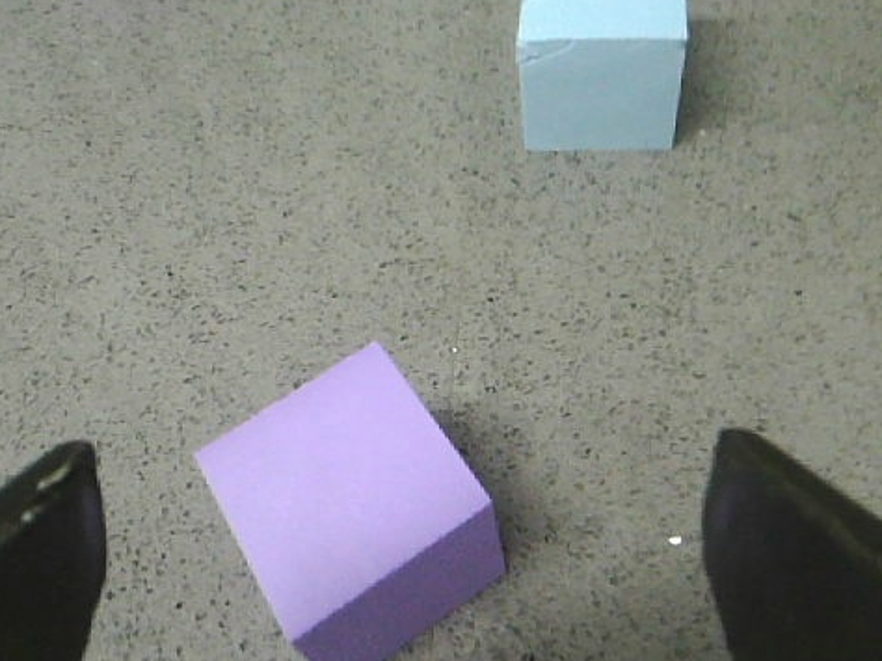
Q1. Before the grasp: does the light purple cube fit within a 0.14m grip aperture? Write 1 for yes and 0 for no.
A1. 1

